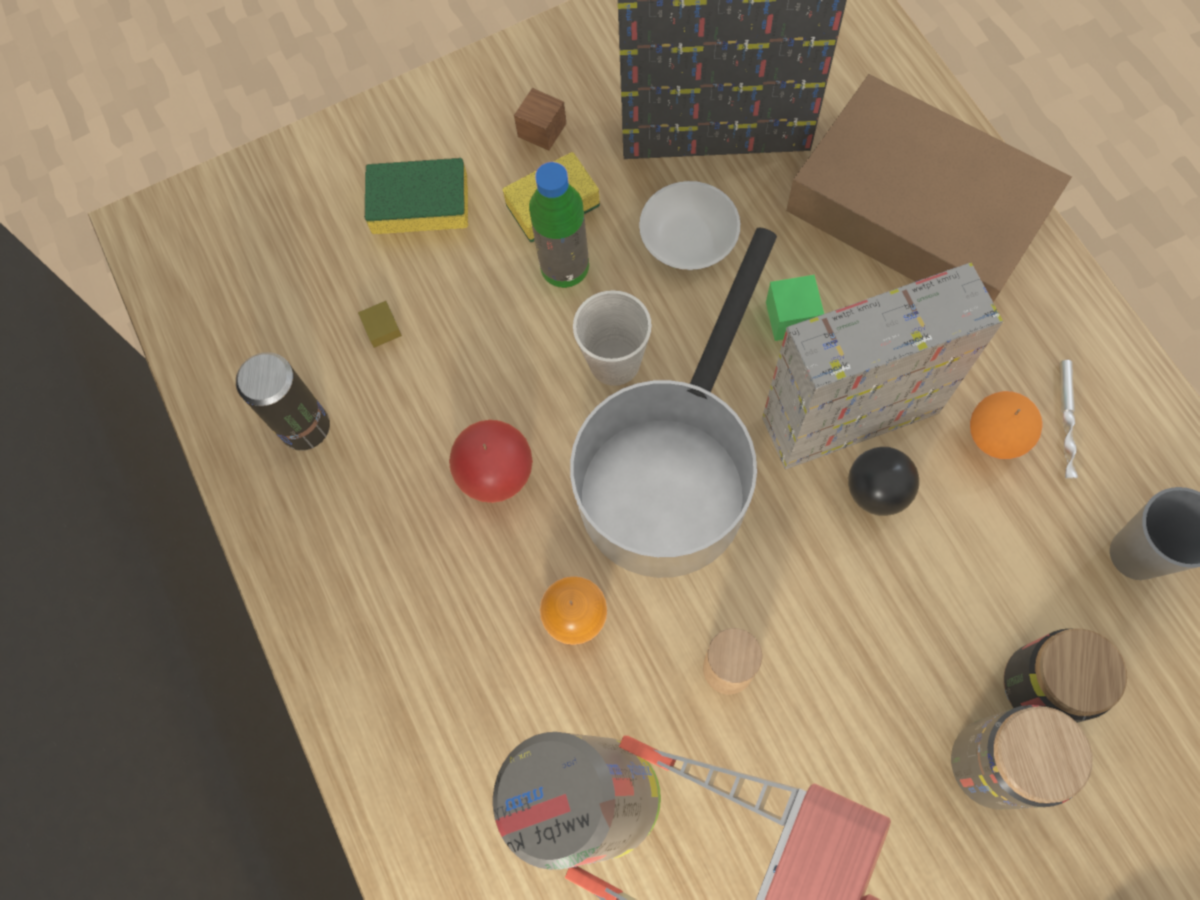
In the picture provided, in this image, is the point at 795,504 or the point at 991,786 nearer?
the point at 991,786

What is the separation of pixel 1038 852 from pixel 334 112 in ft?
3.46

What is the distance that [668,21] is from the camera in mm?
1008

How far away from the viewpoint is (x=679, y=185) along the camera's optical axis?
1.17 meters

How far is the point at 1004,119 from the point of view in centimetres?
205.3

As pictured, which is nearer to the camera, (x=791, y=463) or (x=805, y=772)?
(x=805, y=772)

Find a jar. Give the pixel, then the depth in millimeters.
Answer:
(1067, 674), 916 millimeters

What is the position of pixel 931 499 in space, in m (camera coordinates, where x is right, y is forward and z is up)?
(0.325, 1.072, -0.049)

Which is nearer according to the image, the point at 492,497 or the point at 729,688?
the point at 729,688

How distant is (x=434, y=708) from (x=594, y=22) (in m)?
0.80

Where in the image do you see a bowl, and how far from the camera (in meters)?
(689,225), 1.179 meters

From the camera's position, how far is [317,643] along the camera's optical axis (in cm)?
105.0

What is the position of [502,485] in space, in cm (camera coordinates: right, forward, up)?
(-9.2, 103.5, -3.4)

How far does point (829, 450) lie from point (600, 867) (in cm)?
44.8

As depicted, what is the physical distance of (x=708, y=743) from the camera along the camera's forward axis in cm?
100.5

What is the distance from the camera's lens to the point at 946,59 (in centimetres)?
210.3

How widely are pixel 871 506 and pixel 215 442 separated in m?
0.66

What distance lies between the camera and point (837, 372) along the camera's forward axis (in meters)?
0.89

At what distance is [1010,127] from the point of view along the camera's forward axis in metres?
2.05
